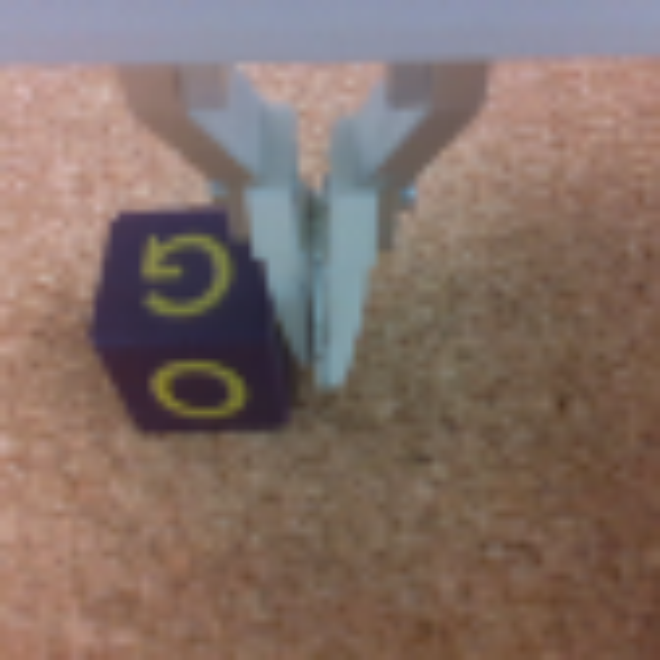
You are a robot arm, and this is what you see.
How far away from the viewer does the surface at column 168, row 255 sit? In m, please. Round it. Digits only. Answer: 0.24
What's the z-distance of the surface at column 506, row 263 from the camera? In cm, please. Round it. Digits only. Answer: 21
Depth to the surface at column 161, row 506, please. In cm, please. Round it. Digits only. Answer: 17
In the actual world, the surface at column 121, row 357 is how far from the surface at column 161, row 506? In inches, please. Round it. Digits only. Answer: 3
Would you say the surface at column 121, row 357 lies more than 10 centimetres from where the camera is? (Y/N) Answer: Y
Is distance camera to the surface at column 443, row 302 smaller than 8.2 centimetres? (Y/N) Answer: N
